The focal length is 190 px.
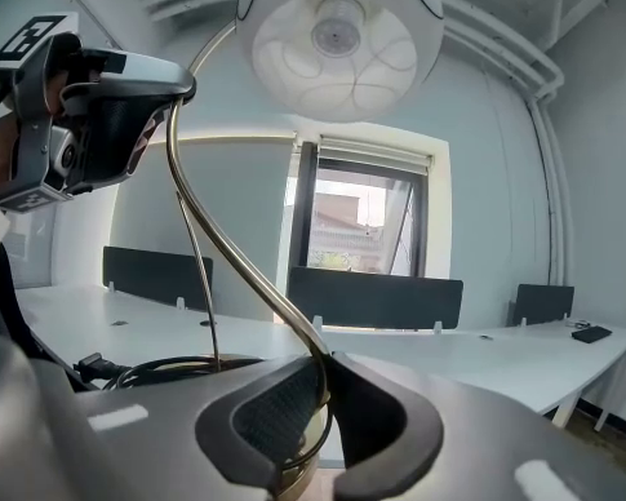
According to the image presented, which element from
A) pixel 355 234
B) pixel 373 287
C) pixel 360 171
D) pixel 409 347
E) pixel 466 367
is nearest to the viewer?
pixel 466 367

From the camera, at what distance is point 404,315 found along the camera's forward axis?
0.730 meters

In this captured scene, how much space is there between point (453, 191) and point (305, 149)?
86.1 centimetres

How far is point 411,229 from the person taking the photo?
1.172 meters

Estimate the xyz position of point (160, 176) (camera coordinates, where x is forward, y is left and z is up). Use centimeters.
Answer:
(101.5, 93.9, 45.9)

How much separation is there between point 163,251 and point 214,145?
672 millimetres

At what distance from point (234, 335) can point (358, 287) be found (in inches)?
19.24

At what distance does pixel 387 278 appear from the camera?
0.741 m

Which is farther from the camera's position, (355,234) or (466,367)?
(355,234)

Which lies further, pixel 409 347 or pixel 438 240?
pixel 438 240

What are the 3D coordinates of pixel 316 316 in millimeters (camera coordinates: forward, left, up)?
(750, -13, -265)

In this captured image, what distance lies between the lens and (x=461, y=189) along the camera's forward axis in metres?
0.834

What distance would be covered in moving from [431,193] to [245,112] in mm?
1124

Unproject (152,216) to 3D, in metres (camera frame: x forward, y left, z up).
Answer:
(1.001, 0.958, 0.210)

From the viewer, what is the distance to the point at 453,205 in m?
0.828

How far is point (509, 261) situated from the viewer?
0.819 metres

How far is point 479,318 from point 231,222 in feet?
4.660

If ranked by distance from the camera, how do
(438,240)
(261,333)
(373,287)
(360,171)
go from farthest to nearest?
(360,171) → (438,240) → (373,287) → (261,333)

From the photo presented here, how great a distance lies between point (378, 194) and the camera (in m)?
1.250

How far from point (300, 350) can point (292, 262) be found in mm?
570

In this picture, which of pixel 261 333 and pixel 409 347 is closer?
pixel 409 347

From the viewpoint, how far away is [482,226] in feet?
2.707

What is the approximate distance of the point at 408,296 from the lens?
2.404 feet
